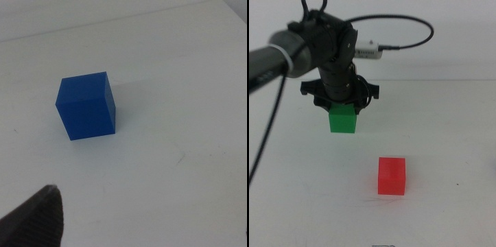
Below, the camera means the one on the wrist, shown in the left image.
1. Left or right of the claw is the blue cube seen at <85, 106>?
left
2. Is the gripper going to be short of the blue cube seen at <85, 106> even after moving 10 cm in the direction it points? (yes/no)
yes
